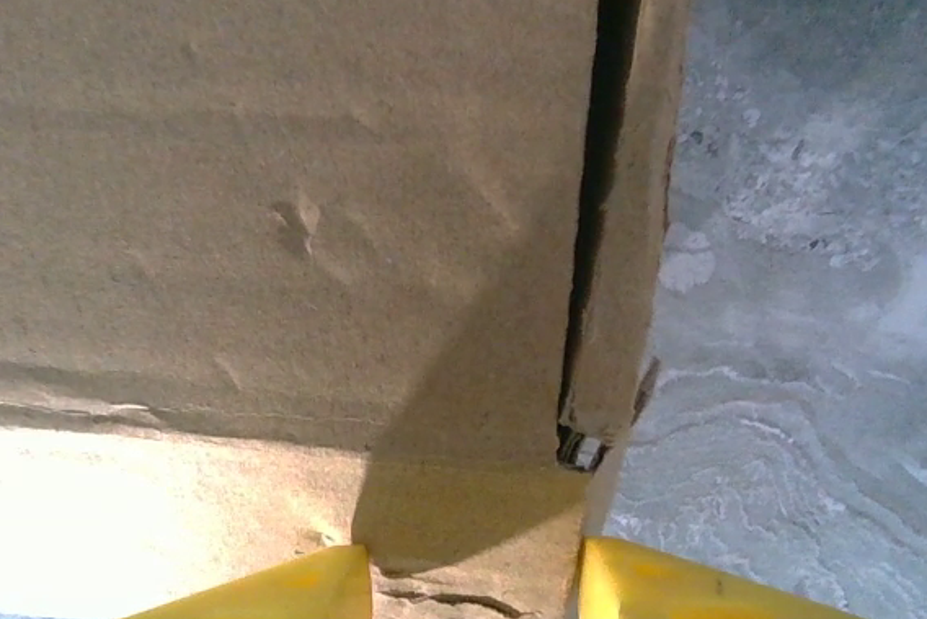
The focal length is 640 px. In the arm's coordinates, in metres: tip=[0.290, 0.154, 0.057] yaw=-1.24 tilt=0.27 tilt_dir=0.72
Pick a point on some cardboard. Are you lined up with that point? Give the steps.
Cardboard: pixel (276, 273)
Where the gripper would land: (476, 572)
Gap right in the picture: about -0.024 m
Gap up in the picture: about 0.045 m
Picture right, in the arm's axes = (cos(yaw), sin(yaw)) = (cos(-1.24), sin(-1.24)) = (0.325, -0.946)
Picture up, in the arm's axes = (-sin(yaw), cos(yaw)) = (0.946, 0.325)
Move = gap right * picture right + gap up * picture up = -0.024 * (0.325, -0.946) + 0.045 * (0.946, 0.325) = (0.035, 0.037) m
Goal = tip + move = (0.290, 0.154) + (0.035, 0.037) = (0.325, 0.191) m
Distance to move = sqrt(0.035^2 + 0.037^2) = 0.051 m
Lined up (within 0.02 m)? 0.051 >= 0.02, so no
